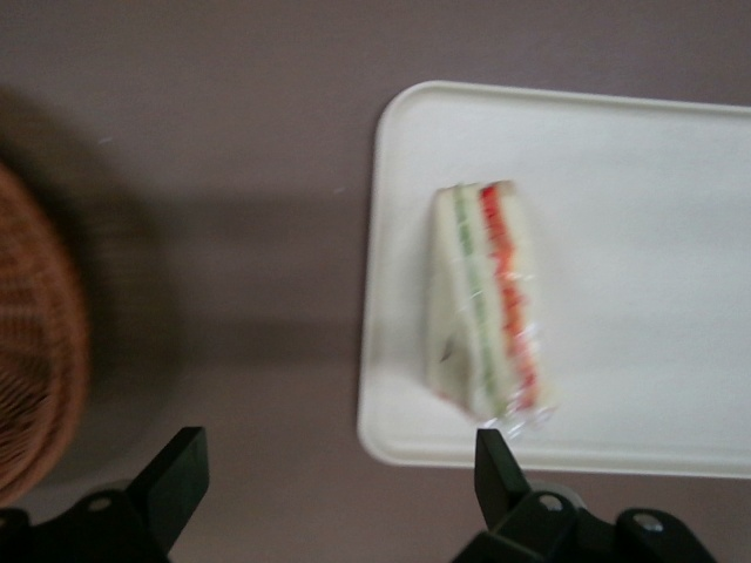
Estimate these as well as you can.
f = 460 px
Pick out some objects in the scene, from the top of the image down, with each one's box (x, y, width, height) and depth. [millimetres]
1. white plastic tray: [358, 82, 393, 395], 305 mm
2. brown wicker basket: [0, 164, 89, 342], 304 mm
3. wrapped sandwich: [427, 182, 125, 245], 263 mm

